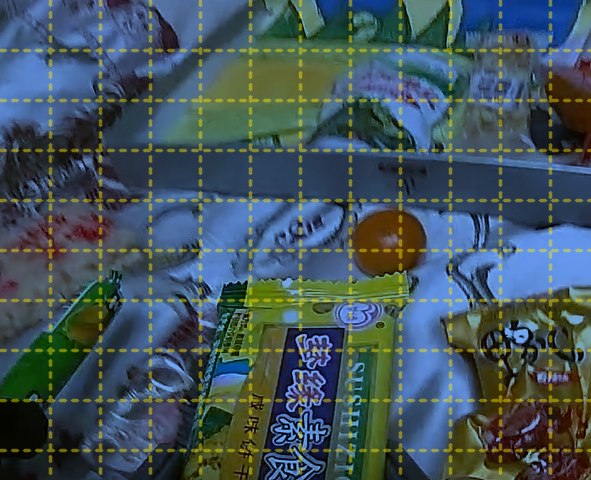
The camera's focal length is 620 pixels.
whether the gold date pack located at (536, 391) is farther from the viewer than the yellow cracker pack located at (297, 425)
yes

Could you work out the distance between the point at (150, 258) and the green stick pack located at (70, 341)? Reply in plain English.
Around 11.6 cm, point to point.

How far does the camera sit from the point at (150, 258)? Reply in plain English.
Depth: 31.6 cm.

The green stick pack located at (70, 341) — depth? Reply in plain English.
It's 20.3 cm away.

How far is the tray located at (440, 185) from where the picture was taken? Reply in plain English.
The tray located at (440, 185) sits about 30.0 cm away.

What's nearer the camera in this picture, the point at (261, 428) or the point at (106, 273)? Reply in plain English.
Pretty sure it's the point at (261, 428).

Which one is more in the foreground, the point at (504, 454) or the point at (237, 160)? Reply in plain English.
The point at (504, 454).

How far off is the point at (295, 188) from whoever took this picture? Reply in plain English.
The camera is 33.7 cm from the point at (295, 188).

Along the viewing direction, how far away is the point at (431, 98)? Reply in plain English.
36.9 cm or so.

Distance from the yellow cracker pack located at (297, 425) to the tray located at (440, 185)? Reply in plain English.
Looks like 19.1 cm.

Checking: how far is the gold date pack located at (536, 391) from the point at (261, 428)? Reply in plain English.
roughly 10.6 cm

